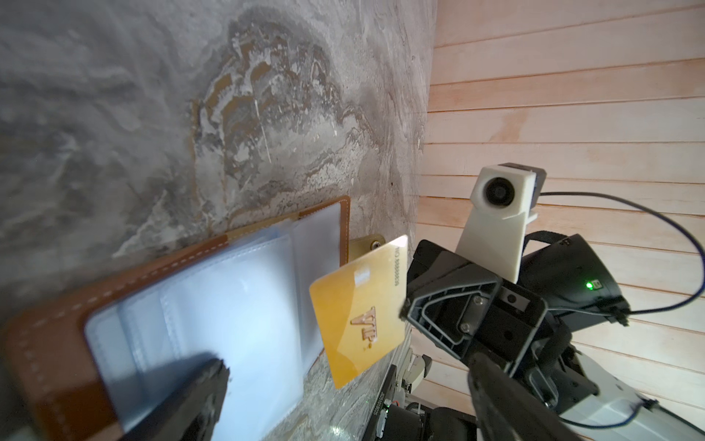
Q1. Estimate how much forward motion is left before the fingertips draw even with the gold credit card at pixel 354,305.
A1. 30 millimetres more.

